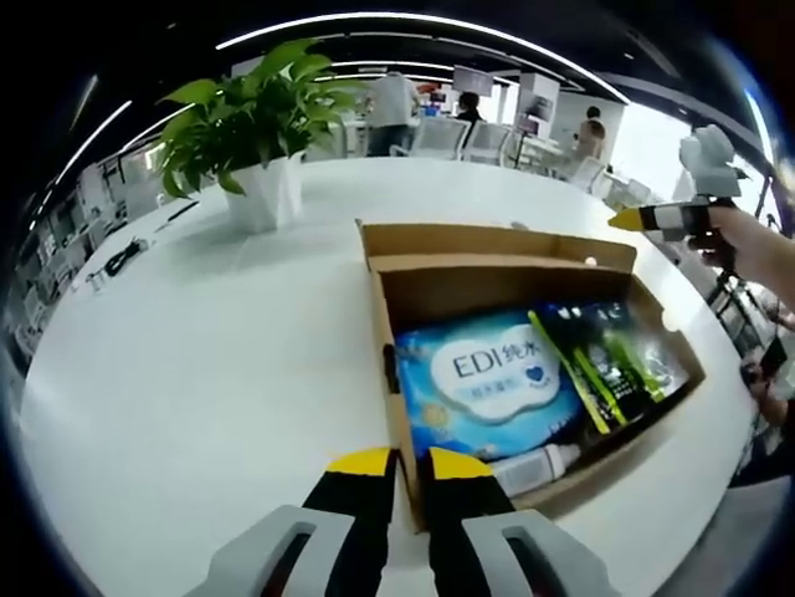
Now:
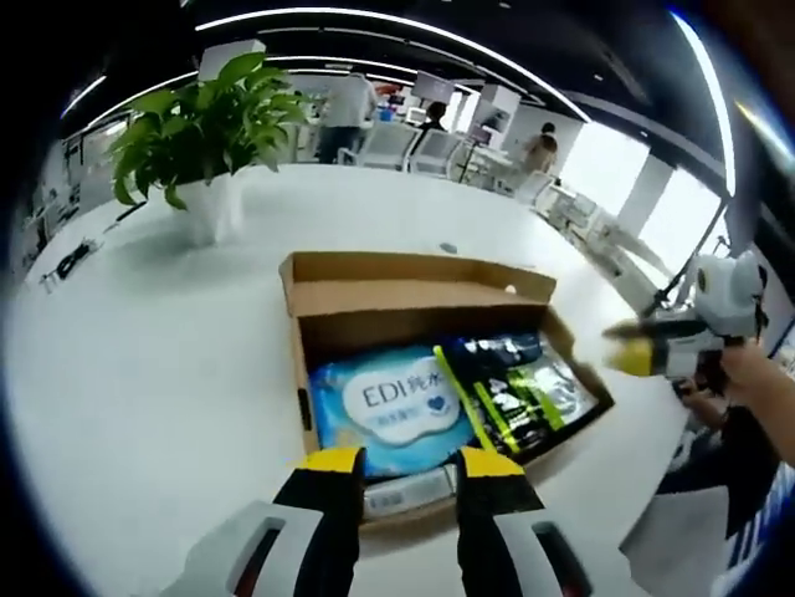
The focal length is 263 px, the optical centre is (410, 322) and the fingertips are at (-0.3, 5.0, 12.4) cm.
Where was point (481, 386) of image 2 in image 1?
[581, 354]
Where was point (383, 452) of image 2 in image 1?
[478, 430]
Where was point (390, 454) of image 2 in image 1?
[487, 432]
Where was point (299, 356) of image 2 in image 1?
[385, 316]
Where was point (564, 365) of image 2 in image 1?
[654, 336]
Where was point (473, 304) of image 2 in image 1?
[566, 266]
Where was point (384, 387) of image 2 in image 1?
[477, 356]
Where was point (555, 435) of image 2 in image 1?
[657, 409]
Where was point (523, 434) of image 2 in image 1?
[628, 406]
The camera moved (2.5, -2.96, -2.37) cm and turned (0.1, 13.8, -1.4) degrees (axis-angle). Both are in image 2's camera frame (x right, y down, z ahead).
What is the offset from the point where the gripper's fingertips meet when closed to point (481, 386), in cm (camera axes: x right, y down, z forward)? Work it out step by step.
Match in image 1: (581, 354)
Lens distortion: large, but it mostly cancels out here
Corrected for the turn = (581, 354) rotated by (-0.1, -13.8, 1.4) degrees = (501, 354)
Shift in y = 354 - 386 = -32 px
Pixels from centre = 354 - 322 = 32 px
Depth = (focal length * move down - pixels from centre * move ahead) / shift = (263 * (-2.96) - 32 * (-2.37)) / (-32) = (-778.48 - (-75.84)) / (-32) = -702.64 / (-32) = 22.0 cm
Right of the camera ≈ 6.1 cm
Down from the camera ≈ 5.5 cm
Offset = (right, down, depth) - fingertips = (6.1, 5.5, 22.0) - (-0.3, 5.0, 12.4) = (6.4, 0.5, 9.6) cm
If I closed now, would that point be between the fingertips? no
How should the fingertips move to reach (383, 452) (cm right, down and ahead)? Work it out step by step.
Match in image 1: (478, 430)
Lens distortion: too large to triangulate
Estimated depth ≈ 18.6 cm
Right of the camera ≈ -2.1 cm
Down from the camera ≈ 10.0 cm
Offset = (right, down, depth) - fingertips = (-2.1, 10.0, 18.6) - (-0.3, 5.0, 12.4) = (-1.8, 5.0, 6.2) cm
If I closed now, would that point be between the fingertips? no
